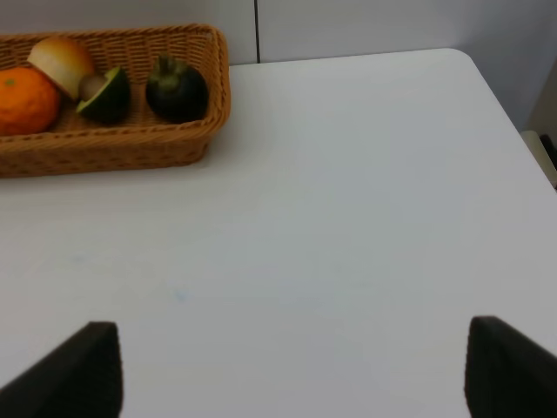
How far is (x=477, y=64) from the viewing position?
0.71 metres

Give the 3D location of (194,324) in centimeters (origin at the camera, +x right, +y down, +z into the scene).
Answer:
(-6.6, 9.0, 42.0)

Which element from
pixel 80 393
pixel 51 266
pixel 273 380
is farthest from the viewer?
pixel 51 266

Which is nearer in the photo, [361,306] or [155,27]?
[361,306]

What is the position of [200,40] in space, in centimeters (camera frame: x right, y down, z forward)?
(-9.0, -20.0, 61.7)

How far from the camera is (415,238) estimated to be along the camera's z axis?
1.553 ft

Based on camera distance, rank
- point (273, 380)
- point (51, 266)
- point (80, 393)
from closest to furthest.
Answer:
point (80, 393)
point (273, 380)
point (51, 266)

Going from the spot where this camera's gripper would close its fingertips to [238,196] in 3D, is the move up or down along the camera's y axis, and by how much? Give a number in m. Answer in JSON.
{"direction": "up", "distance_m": 0.046}

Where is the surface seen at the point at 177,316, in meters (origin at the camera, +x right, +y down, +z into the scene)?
(-0.081, 0.085, 0.426)

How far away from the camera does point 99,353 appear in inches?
4.15

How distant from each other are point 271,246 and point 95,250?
6.27 inches

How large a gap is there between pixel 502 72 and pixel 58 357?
749 mm

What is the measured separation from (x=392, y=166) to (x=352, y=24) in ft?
0.71

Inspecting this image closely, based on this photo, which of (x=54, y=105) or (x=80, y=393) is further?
(x=54, y=105)

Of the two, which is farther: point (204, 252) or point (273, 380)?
point (204, 252)

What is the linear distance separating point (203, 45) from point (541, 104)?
49.9 centimetres

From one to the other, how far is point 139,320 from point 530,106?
2.106 feet

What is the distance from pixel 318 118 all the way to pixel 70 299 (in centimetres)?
32.1

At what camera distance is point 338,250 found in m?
0.47

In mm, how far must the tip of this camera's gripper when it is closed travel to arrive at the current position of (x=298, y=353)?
291

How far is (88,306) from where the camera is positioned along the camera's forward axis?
43.5 centimetres

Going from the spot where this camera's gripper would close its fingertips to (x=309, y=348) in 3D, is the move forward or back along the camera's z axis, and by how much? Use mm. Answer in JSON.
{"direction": "forward", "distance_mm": 283}

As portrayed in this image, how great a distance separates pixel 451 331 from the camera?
0.41 meters

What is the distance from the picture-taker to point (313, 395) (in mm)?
379

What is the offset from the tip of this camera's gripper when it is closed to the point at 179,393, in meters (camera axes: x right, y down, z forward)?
(-0.076, 0.101, 0.263)

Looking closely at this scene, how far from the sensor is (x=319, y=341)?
0.41 m

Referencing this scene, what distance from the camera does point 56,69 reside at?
540 millimetres
